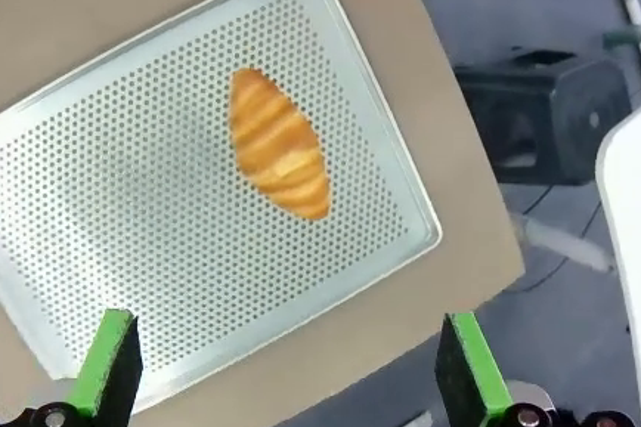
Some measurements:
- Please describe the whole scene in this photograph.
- A golden-brown croissant rests on a perforated metal tray, which lies on a tan surface. Two green and black gripper fingers extend into view from the bottom edge. To the right, a black device and some cables are visible on a grey floor, along with part of a white object at the edge.
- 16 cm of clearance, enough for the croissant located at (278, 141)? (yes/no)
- yes
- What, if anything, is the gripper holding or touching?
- Nothing is being held.
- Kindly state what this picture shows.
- The picture shows a croissant on a perforated metal tray, viewed from above with two green and black gripper fingers at the bottom.
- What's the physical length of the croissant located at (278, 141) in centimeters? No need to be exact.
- 13 cm
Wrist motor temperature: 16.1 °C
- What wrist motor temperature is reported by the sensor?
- The reported wrist motor temperature is 16.1 °C.
